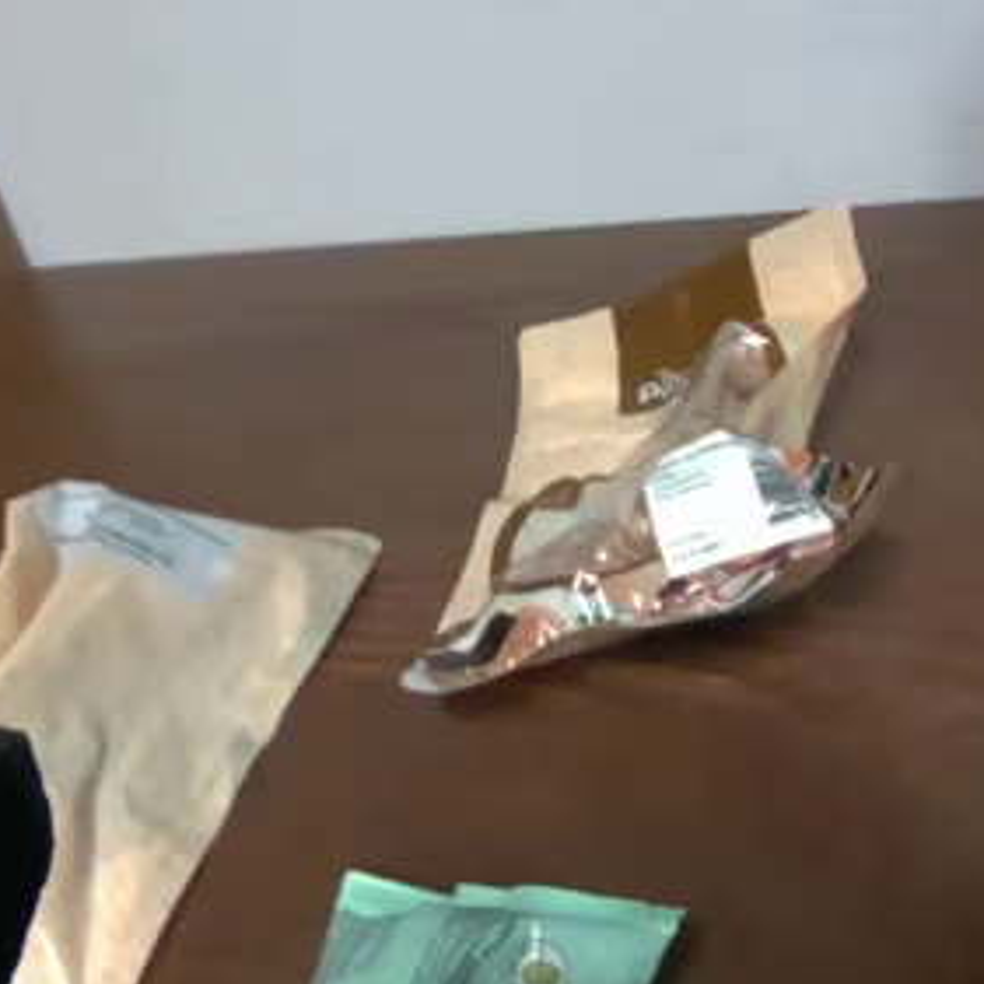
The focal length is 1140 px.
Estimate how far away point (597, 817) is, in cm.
30.4
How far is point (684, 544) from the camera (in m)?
0.329
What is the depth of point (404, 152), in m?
0.651
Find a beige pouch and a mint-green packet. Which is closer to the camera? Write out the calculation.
Beige pouch: pixel (131, 642), depth ≈ 34.8 cm
Mint-green packet: pixel (488, 954), depth ≈ 23.2 cm
Compare the depths: 23.2 < 34.8
Answer: mint-green packet
